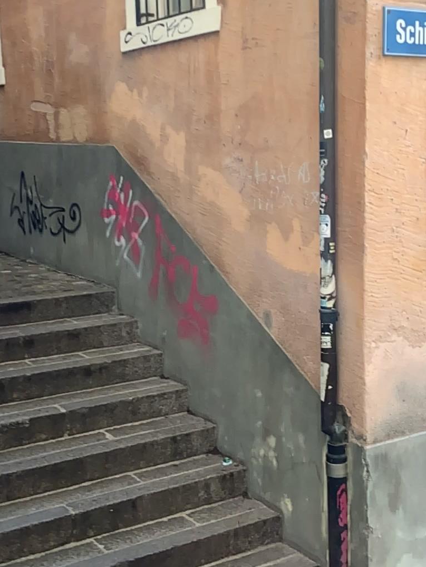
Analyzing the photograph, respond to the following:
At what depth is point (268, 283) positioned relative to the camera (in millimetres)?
4683

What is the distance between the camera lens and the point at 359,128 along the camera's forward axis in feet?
13.3

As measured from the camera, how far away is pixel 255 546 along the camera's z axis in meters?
4.62

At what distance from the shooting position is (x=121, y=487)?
15.5ft

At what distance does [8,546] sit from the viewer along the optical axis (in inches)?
166

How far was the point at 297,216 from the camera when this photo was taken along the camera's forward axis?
14.6 feet

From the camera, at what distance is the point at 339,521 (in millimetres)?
4289

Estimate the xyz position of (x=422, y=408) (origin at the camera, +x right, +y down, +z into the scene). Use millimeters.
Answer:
(1051, 627, 4443)

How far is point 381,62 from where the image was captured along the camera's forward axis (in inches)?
160

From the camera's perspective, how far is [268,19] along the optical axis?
4499mm
